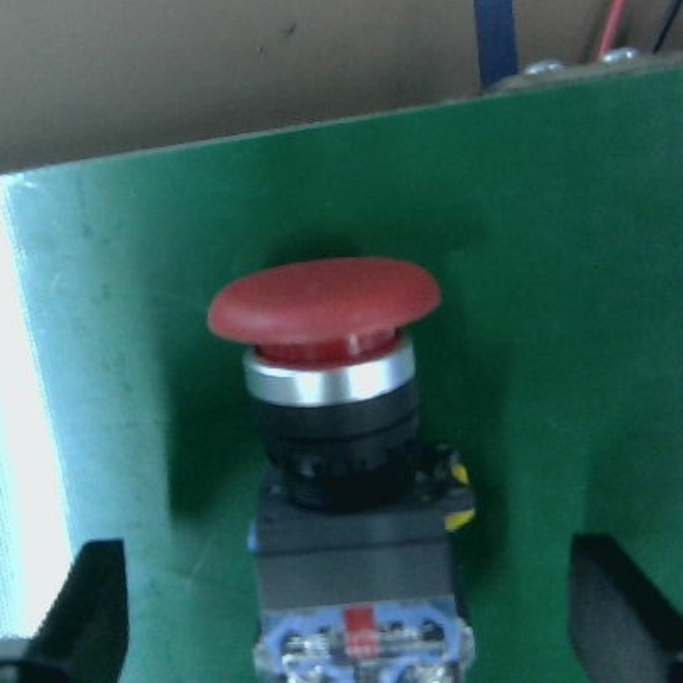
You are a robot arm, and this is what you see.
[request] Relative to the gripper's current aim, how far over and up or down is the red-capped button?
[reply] left by 0.7 centimetres, up by 5.5 centimetres
